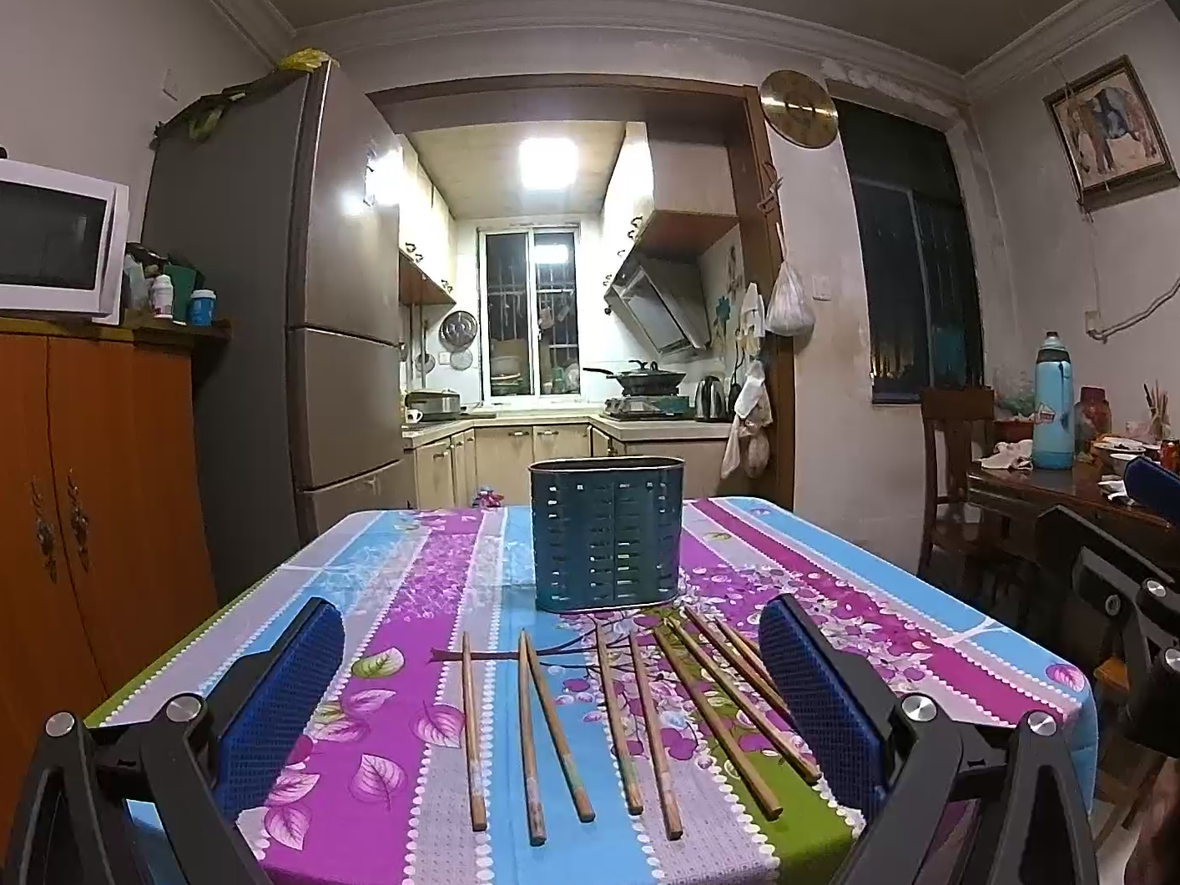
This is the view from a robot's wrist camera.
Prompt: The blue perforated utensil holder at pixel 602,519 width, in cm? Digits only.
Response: 14

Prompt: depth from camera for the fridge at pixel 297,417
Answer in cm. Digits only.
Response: 99

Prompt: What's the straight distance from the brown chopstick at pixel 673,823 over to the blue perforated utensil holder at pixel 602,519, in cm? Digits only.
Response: 30

